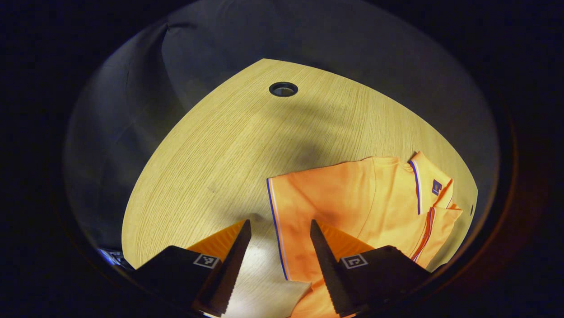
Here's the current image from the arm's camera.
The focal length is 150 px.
Prompt: Depth of the wooden table at (x=226, y=146) from the viewer?
A: 31.4 cm
B: 8.4 cm
C: 20.2 cm
D: 13.0 cm
Response: C

Prompt: Tell me how far into the scene the orange polo shirt at (x=352, y=201) sits, measured from the camera.
A: 16.4 cm
B: 104.9 cm
C: 30.5 cm
D: 56.5 cm
Response: A

Prompt: depth of the spot at (x=258, y=178)
A: 17.8 cm
B: 4.6 cm
C: 9.0 cm
Response: A

Prompt: Kindly provide the distance between the orange polo shirt at (x=352, y=201) and the wooden table at (x=226, y=146).
A: 19.6 cm
B: 67.3 cm
C: 36.3 cm
Response: A

Prompt: how far apart the spot at (x=302, y=234) and the spot at (x=170, y=233)
A: 12.3 cm
B: 19.2 cm
Response: B

Prompt: Depth of the spot at (x=302, y=234) from the viewer?
A: 14.7 cm
B: 28.7 cm
Response: A

Prompt: From where this photo was taken, how far away is the spot at (x=170, y=233)?
A: 6.5 cm
B: 13.8 cm
Response: B

Prompt: Guess how far the spot at (x=337, y=130) is from the lens.
A: 10.1 cm
B: 21.1 cm
C: 2.3 cm
D: 4.9 cm
Response: B

